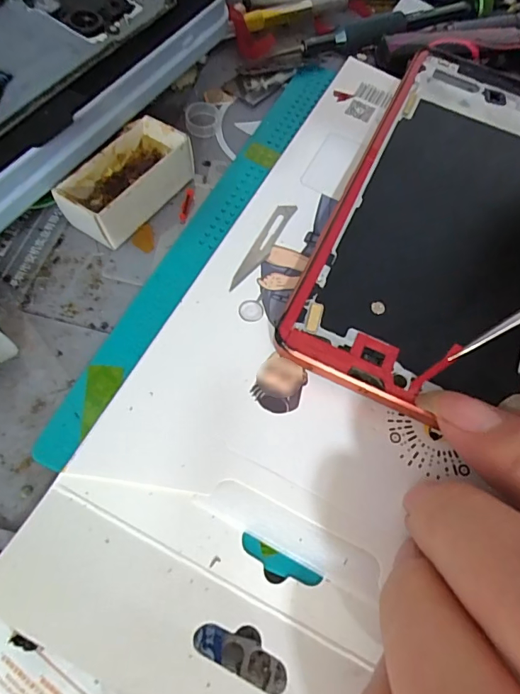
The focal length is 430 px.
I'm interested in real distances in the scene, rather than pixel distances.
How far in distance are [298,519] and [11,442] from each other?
8.4cm

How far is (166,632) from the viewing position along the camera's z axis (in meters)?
0.095

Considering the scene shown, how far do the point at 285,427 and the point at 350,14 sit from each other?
220 millimetres

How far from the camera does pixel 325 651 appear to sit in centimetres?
9.9

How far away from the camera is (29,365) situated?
132 mm

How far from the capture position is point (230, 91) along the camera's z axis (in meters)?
0.194

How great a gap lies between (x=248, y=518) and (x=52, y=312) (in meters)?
0.092

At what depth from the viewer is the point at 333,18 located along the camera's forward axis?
218 mm

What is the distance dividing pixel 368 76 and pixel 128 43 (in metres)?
0.099

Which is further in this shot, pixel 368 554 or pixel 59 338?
pixel 59 338

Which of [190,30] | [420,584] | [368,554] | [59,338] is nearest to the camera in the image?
[420,584]

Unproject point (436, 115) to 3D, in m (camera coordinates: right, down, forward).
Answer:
(0.070, -0.092, 0.172)

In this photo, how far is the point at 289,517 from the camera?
0.111 m

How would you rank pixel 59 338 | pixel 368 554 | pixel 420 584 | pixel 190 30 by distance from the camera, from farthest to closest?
pixel 190 30, pixel 59 338, pixel 368 554, pixel 420 584

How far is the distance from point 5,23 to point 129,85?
0.054m

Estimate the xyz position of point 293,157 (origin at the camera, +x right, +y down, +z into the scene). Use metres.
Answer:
(0.013, -0.072, 0.164)

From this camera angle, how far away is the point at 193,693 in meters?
0.087

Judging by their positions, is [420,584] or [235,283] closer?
[420,584]

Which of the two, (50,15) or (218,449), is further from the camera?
(50,15)

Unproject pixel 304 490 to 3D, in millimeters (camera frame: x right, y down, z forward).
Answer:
(12, 38, 114)

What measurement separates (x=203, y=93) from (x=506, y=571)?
0.669ft

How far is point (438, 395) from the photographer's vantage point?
114 millimetres

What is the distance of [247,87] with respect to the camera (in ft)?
0.645
